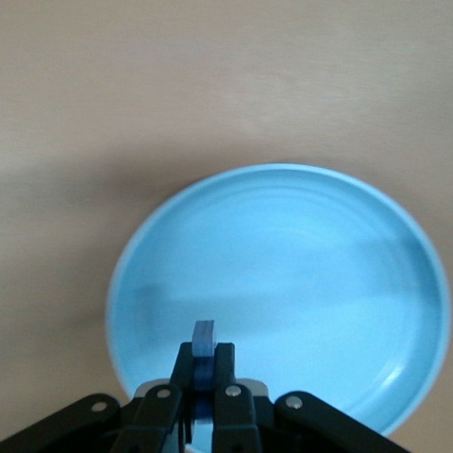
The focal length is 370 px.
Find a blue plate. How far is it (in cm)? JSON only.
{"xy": [314, 274], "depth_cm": 22.5}
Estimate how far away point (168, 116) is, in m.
0.21
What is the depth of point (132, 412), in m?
0.11
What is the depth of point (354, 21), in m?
0.20
